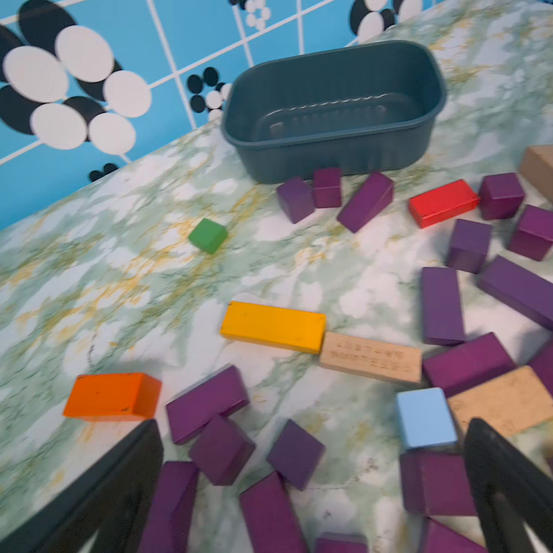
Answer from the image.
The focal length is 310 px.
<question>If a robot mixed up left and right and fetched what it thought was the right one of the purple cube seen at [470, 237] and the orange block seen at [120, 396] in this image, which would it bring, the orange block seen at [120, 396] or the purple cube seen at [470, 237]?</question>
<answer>The orange block.</answer>
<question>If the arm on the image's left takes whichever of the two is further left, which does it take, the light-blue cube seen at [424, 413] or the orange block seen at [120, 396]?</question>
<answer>The orange block.</answer>
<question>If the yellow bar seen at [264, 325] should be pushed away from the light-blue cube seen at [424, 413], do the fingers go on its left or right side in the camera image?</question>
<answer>Right.</answer>
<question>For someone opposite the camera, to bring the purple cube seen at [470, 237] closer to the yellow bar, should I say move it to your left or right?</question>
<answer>Right.</answer>
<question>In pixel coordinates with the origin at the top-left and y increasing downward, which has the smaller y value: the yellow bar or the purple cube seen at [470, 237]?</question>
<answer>The purple cube.</answer>
